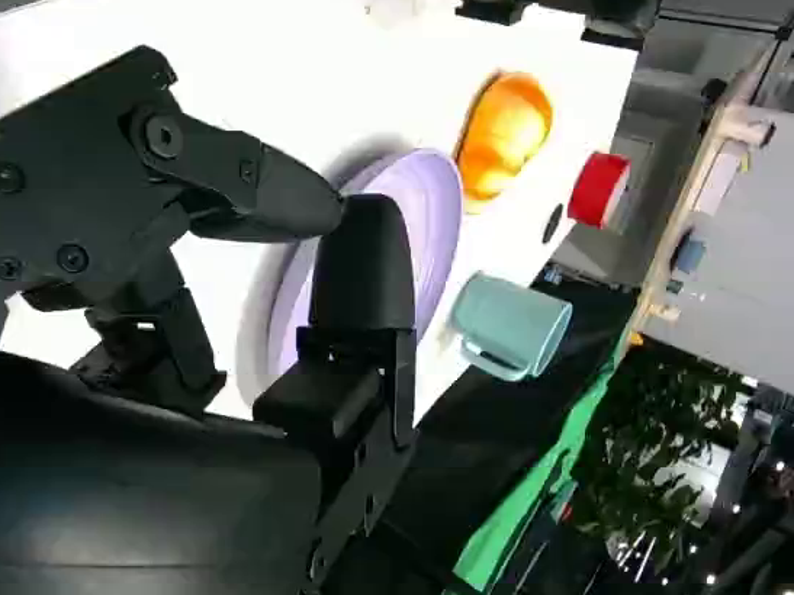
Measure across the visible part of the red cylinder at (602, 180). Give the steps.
Real span ≈ 10.0 cm
Endpoints: (582, 223), (615, 154)
Span in pixels = sqrt((615 - 582)^2 + (223 - 154)^2) = 76 px
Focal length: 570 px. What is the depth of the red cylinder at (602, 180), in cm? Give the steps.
Depth = focal length * real span / span in pixels = 570 * 10.0 / 76 = 75.0 cm
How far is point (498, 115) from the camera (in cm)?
40.6
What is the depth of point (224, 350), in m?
0.297
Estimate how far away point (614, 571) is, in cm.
397.7
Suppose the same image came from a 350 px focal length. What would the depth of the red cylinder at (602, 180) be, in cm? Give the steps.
Depth = focal length * real span / span in pixels = 350 * 10.0 / 76 = 46.1 cm
